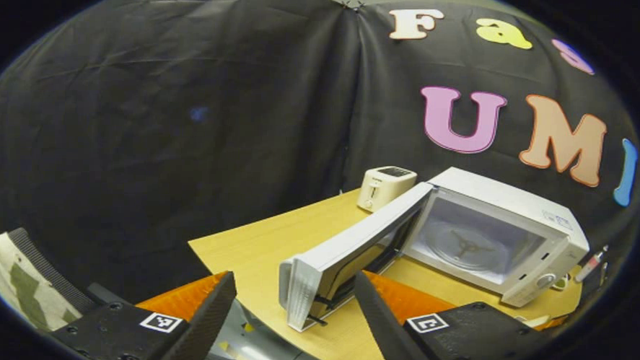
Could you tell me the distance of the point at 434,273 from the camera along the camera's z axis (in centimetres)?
45.0

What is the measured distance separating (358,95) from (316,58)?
273 mm

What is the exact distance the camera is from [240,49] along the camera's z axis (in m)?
0.645

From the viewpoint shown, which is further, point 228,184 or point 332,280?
point 228,184

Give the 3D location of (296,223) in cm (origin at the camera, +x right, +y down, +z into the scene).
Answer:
(-6.8, 14.7, 67.4)

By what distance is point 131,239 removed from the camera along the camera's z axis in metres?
0.550

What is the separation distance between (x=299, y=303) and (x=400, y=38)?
1095 millimetres

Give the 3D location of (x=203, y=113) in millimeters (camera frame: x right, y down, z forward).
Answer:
(-361, -245, 637)

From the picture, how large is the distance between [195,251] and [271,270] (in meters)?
0.200

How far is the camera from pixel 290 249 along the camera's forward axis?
538mm

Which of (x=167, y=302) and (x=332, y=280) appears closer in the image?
(x=167, y=302)

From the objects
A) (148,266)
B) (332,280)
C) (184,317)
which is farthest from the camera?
(148,266)

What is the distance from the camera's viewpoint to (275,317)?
31.3cm

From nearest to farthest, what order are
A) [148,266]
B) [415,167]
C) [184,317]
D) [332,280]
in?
1. [184,317]
2. [332,280]
3. [148,266]
4. [415,167]

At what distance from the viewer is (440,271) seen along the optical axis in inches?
17.88

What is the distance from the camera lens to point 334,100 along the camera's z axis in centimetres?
95.8

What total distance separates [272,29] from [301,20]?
0.167 metres

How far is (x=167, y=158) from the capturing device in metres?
0.593

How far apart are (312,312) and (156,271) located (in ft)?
2.390

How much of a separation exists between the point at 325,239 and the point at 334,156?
0.547 metres

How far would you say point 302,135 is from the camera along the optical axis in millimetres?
904

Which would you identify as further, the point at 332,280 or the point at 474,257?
the point at 474,257

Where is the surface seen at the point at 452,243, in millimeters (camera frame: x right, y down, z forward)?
(312, 161, 457)
